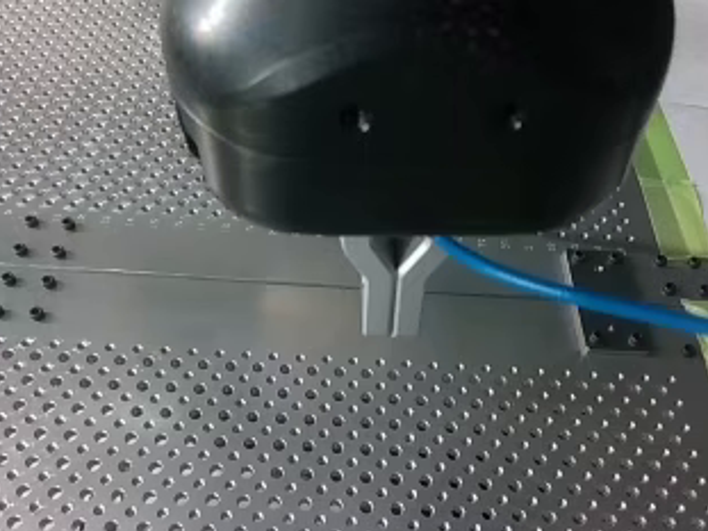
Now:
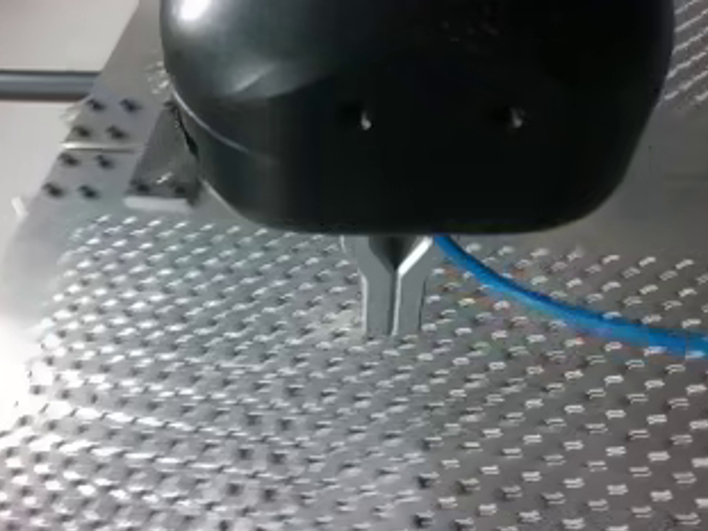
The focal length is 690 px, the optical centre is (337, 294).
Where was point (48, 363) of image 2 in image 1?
out of view
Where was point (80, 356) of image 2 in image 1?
out of view
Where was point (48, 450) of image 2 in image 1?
out of view
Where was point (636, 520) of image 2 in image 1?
out of view
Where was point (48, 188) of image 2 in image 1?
out of view
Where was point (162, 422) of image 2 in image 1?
out of view
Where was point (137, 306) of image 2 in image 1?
out of view
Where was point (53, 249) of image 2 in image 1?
out of view
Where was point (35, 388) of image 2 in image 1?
out of view
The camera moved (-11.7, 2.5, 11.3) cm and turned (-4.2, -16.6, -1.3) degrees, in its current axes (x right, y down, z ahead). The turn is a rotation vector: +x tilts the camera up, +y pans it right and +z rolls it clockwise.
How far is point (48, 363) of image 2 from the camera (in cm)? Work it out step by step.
In image 1: out of view, so can't triangulate
Estimated depth ≈ 43.6 cm
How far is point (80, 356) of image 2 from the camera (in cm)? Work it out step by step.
In image 1: out of view, so can't triangulate
Estimated depth ≈ 43.4 cm
